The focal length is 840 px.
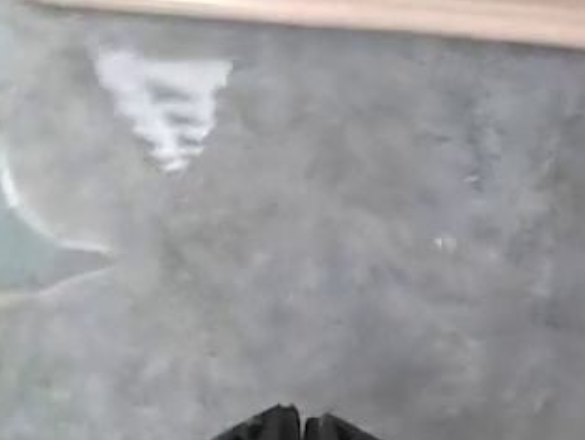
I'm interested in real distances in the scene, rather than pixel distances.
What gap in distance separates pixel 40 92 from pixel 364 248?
6.8cm

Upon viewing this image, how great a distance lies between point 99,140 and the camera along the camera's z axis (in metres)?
0.163

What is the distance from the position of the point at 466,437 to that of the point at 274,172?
59 mm

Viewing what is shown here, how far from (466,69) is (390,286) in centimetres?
4.4

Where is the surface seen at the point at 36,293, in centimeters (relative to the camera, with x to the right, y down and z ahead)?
(-4.6, 1.4, 15.7)

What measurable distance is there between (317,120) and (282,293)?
3.4 centimetres

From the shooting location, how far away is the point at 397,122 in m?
0.158

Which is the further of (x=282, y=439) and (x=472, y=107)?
(x=472, y=107)

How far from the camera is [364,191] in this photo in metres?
0.155

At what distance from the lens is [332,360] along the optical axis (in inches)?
5.82

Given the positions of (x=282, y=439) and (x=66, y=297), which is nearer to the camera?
(x=282, y=439)

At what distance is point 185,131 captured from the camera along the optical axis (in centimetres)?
16.2

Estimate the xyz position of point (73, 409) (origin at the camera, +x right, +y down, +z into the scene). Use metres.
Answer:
(-0.039, 0.033, 0.150)

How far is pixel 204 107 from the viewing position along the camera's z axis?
0.534 ft

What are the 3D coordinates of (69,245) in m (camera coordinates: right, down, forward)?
(-0.040, 0.005, 0.158)

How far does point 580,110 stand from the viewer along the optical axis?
155 mm

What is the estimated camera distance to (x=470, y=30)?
0.156m

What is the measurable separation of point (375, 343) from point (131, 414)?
0.045 m

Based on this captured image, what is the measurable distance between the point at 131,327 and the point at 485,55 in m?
0.083

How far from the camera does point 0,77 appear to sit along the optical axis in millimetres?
169

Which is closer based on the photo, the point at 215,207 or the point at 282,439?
the point at 282,439
